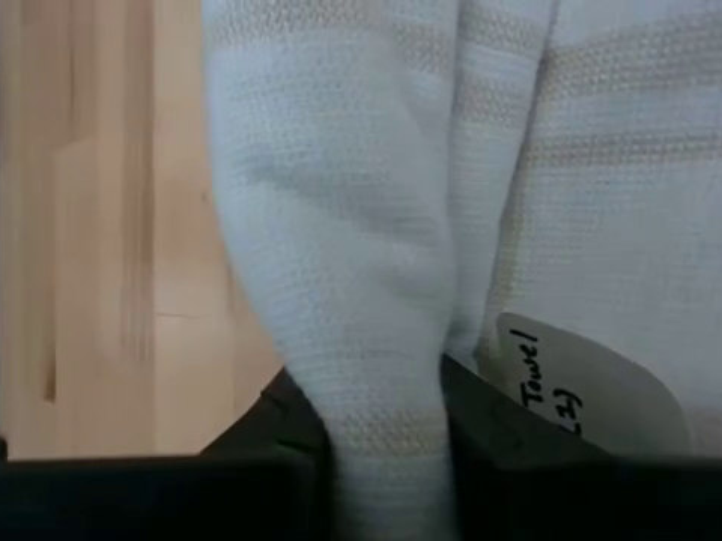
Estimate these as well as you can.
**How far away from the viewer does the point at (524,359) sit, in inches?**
The point at (524,359) sits about 4.1 inches away.

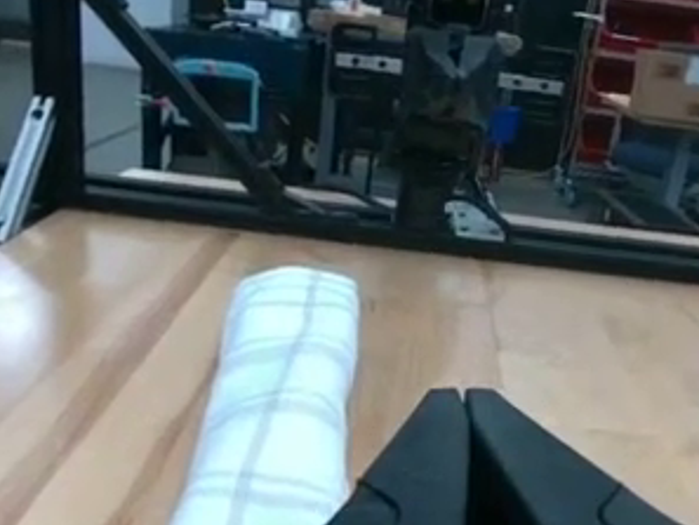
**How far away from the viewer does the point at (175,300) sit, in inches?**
The point at (175,300) sits about 22.3 inches away.

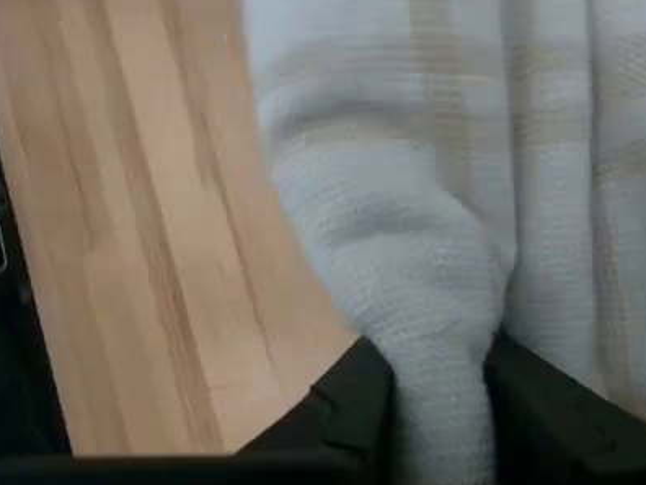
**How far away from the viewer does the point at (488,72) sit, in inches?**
The point at (488,72) sits about 3.8 inches away.

